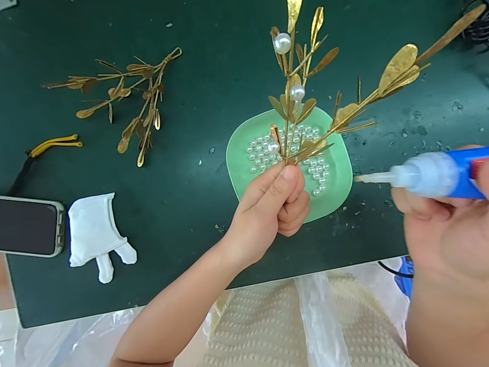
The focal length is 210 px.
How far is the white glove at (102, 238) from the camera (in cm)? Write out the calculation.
Endpoints: (104, 194), (104, 284)
Real span ≈ 12.7 cm
Apparent span = 284 - 194 = 90 px
Distance from the camera = focal length × real span / apparent span = 210 × 12.7 / 90 = 29.6 cm
